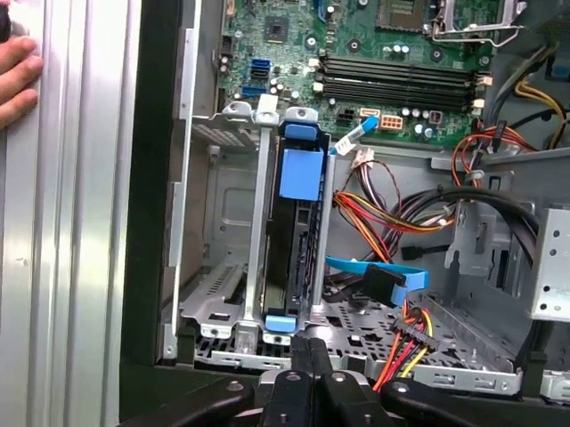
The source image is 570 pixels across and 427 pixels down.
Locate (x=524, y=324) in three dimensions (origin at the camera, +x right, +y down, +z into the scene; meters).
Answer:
(0.168, 0.075, 0.244)

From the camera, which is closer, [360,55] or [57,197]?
[360,55]

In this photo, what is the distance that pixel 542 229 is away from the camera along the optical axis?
188 mm

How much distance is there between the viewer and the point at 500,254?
0.339 m

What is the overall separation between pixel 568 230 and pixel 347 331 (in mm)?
145

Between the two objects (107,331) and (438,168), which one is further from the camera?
(107,331)

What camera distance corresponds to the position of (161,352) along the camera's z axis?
18.8 centimetres

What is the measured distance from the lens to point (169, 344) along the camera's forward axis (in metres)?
0.189

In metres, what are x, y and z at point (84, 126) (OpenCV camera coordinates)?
(-0.198, -0.090, 0.344)

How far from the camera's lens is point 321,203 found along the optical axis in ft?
0.669

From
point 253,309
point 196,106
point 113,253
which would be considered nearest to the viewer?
point 253,309

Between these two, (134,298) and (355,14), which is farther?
(355,14)

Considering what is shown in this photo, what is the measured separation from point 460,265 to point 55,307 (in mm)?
394

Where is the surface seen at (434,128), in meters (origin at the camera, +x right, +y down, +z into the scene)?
(0.138, -0.083, 0.324)

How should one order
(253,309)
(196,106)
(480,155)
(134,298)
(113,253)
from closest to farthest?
1. (134,298)
2. (253,309)
3. (196,106)
4. (480,155)
5. (113,253)

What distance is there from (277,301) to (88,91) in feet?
0.952

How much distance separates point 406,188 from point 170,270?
24.3cm

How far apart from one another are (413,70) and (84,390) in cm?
46.1

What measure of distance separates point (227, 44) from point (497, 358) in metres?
0.319

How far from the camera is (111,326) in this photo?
0.365 metres

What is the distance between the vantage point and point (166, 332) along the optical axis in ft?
0.617

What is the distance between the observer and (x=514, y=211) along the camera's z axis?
244 mm

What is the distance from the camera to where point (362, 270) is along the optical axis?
23.7 centimetres
